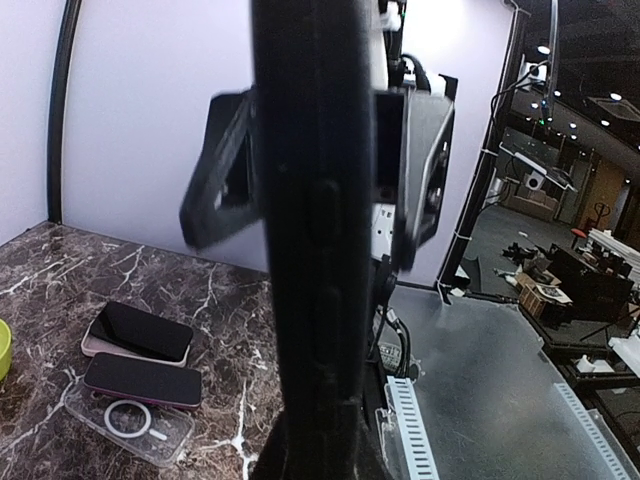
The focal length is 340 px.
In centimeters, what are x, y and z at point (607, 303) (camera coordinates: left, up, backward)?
(-304.8, -63.6, -258.2)

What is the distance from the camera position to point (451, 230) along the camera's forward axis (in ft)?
2.458

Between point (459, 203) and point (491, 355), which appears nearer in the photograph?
point (491, 355)

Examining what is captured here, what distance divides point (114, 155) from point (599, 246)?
5.066 meters

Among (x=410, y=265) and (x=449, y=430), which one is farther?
(x=449, y=430)

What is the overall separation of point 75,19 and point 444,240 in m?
1.039

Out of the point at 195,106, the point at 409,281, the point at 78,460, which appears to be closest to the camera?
the point at 78,460

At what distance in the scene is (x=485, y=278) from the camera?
2989 mm

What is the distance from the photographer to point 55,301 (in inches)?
17.58

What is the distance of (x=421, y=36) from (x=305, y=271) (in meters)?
0.723

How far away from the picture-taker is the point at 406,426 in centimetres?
39.6

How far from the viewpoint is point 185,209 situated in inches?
4.28

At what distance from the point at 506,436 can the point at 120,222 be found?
91.2 cm

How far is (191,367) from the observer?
42.1 cm

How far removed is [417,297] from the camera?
75.7 centimetres

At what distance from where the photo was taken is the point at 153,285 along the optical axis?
572mm

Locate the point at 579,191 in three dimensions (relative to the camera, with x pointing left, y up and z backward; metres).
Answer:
(-4.518, 0.849, -4.535)

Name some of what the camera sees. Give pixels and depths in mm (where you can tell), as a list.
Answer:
- pale case [104, 346]: 398 mm
- pink-edged phone [142, 380]: 356 mm
- clear phone case [125, 428]
